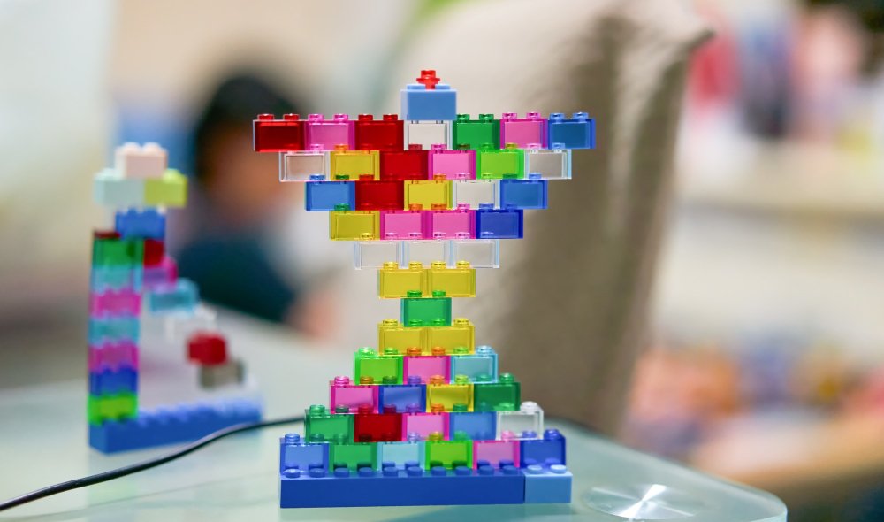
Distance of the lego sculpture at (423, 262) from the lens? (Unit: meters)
approximately 0.472 m

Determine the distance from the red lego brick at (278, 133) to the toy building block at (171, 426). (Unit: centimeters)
approximately 13.6 cm

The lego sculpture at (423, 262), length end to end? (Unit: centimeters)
approximately 13.8 cm

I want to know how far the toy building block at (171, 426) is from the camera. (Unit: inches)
approximately 20.7 in

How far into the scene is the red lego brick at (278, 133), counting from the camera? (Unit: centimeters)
approximately 45.0 cm

